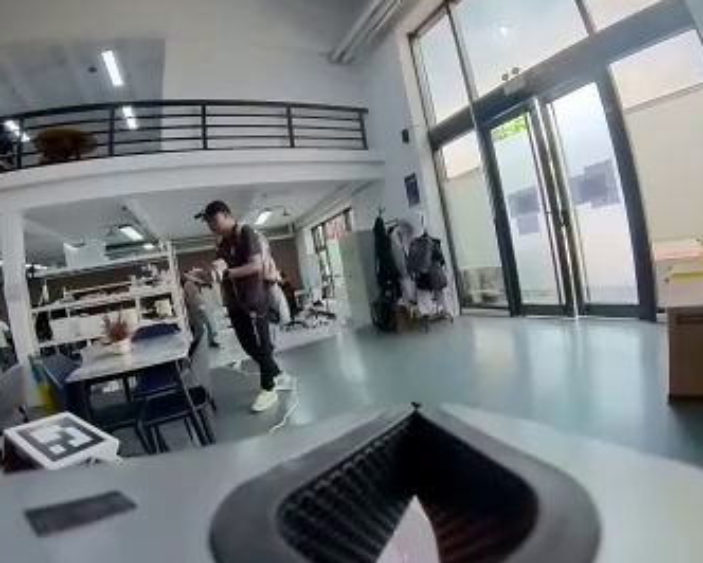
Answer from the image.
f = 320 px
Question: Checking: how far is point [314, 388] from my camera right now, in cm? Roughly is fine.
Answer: Somewhere near 282 cm.

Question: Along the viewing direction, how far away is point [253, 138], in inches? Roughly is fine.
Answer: Somewhere near 172 in.

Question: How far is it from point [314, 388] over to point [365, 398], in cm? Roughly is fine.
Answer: The distance is about 62 cm.

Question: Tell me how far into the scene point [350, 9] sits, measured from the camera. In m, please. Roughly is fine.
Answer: About 4.66 m.

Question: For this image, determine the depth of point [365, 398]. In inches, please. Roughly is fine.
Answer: Approximately 94 in.

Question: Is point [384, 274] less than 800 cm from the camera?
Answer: Yes.

